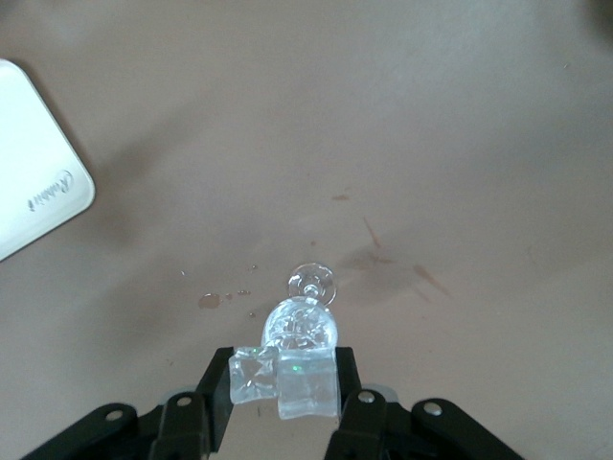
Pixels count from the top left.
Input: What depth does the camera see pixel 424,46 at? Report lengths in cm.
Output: 44.5 cm
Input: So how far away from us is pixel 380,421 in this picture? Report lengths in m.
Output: 0.103 m
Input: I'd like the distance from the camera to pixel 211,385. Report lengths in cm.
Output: 12.6 cm
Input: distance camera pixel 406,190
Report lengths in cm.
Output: 48.7 cm
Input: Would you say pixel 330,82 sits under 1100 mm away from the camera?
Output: yes
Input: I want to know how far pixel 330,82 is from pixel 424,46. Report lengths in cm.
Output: 12.0 cm
